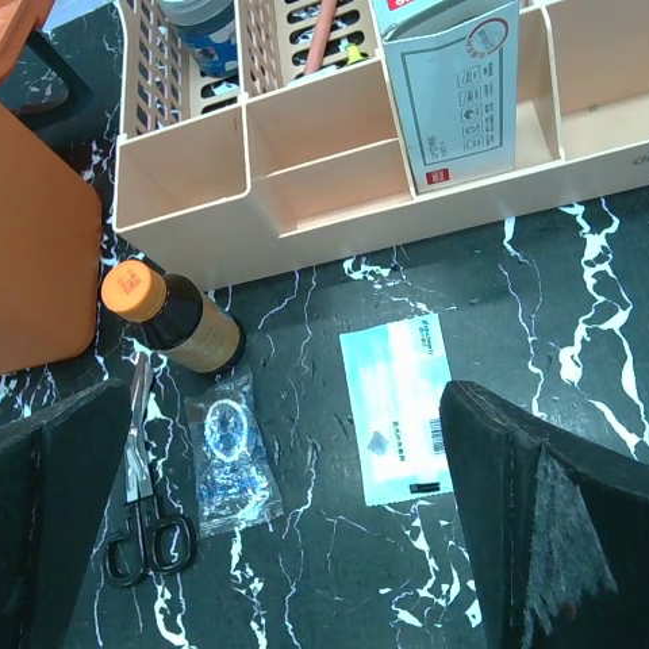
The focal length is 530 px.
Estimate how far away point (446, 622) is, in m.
0.260
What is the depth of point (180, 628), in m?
0.299
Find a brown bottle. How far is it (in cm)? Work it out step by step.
Position in the image: (179, 321)
Endpoints: (147, 346), (197, 289)
Span in the image = √((197 − 147)² + (346 − 289)²) = 76 px
True span ≈ 4.1 cm
Distance from the camera = focal length × true span / span in the image = 530 × 4.1 / 76 = 28.6 cm
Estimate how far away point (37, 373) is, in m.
0.392
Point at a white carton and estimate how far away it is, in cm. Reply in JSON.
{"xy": [449, 47], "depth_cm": 21.5}
